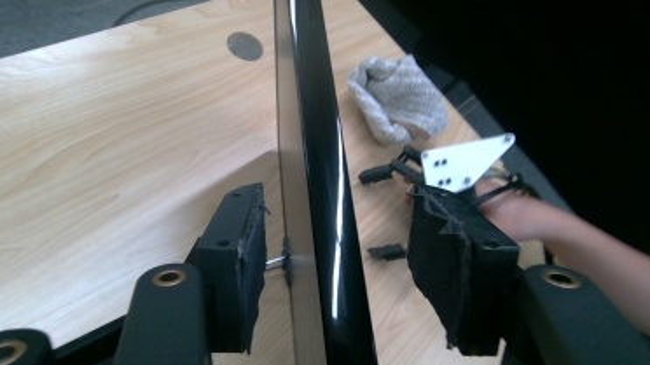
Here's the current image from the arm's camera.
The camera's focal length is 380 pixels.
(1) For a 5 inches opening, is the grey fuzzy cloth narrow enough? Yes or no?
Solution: Yes.
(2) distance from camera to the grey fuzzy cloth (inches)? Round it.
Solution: ~19 inches.
